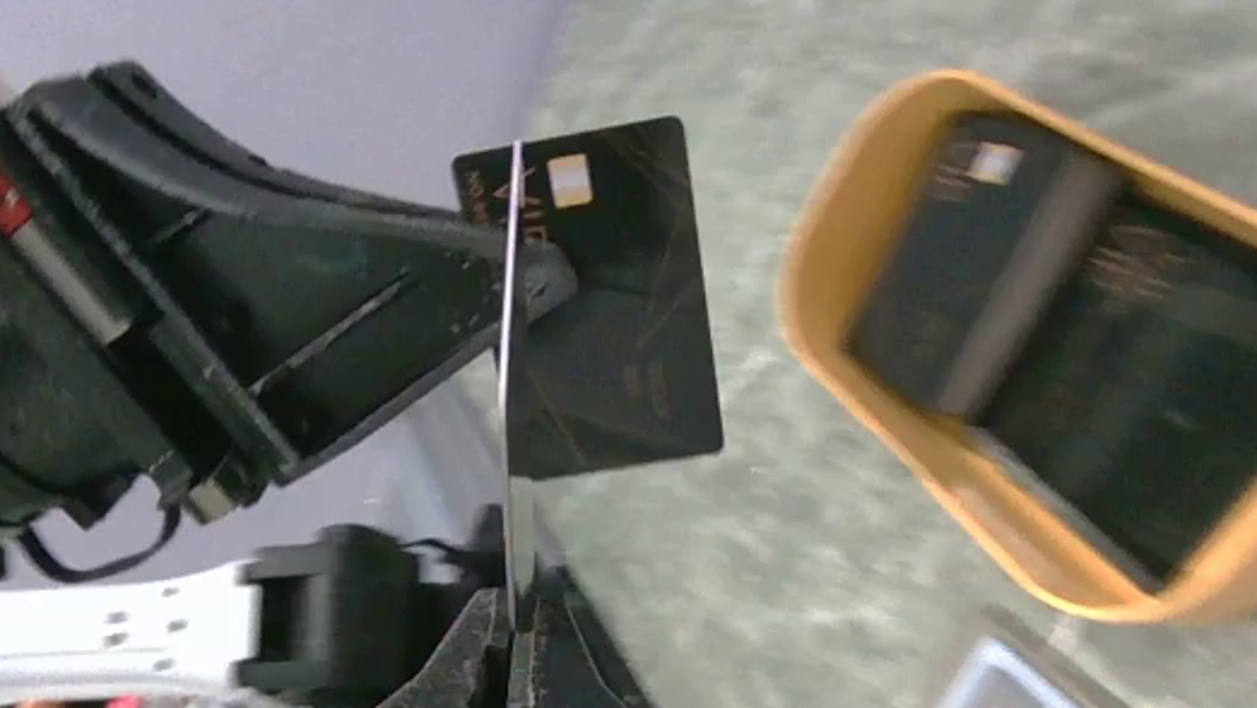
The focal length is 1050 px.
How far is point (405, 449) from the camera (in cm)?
78.1
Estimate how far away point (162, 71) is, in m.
0.609
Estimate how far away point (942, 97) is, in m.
0.331
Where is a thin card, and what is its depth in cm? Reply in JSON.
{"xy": [620, 360], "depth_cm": 25.0}
